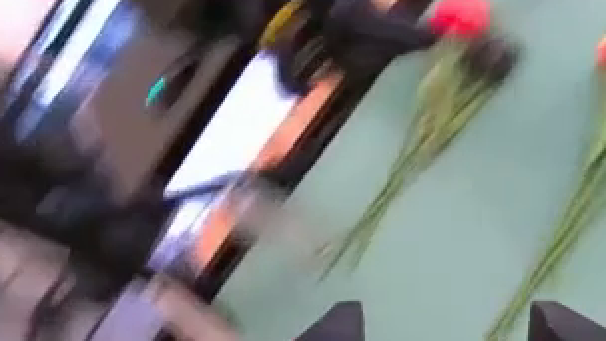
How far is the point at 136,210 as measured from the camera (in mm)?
795

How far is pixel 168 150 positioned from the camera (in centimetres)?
116.8

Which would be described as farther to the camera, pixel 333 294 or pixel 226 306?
pixel 226 306

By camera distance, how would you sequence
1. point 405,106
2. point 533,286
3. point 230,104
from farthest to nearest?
point 230,104 > point 405,106 > point 533,286

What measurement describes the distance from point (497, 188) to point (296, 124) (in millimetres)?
409

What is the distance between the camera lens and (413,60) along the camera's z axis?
2.616 ft

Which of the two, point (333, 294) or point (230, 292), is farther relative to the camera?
point (230, 292)

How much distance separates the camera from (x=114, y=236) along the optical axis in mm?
800

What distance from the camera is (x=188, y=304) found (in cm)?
82.6

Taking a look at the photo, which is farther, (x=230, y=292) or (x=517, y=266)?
(x=230, y=292)

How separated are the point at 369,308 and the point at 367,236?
90mm

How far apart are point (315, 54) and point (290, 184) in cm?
37.7

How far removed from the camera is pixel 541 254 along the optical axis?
1.712ft

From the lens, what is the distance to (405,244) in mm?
659

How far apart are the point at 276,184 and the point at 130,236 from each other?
18.7cm

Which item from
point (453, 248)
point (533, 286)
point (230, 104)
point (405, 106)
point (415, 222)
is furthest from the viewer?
point (230, 104)

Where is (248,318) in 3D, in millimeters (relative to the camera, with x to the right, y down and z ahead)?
(-66, 185, 815)

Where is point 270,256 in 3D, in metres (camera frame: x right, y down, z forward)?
(-0.039, 0.111, 0.841)

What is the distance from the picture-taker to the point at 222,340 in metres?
0.81

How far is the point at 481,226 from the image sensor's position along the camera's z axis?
0.59 m

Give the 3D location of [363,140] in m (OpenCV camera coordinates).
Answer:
(0.077, -0.036, 0.797)

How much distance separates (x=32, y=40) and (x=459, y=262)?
3.02m

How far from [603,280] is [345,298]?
296 mm
